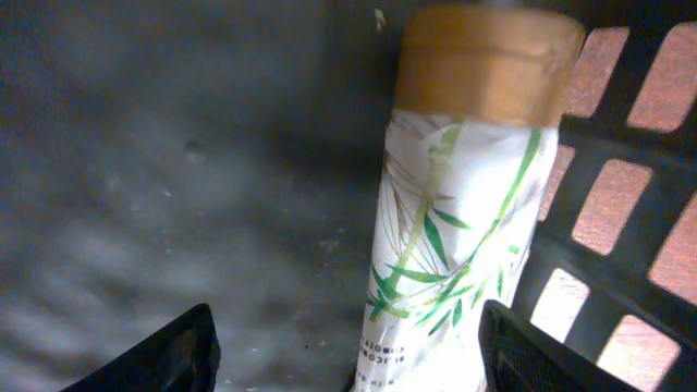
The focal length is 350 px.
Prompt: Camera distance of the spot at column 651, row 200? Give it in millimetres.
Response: roughly 89 mm

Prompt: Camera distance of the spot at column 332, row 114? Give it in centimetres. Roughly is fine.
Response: roughly 12 cm

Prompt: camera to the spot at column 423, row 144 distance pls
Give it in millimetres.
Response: roughly 89 mm

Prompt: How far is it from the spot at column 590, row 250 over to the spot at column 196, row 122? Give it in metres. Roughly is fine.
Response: roughly 0.13 m

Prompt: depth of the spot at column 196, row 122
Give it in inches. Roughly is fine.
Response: roughly 5 in

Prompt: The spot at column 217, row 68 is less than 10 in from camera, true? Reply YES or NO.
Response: YES

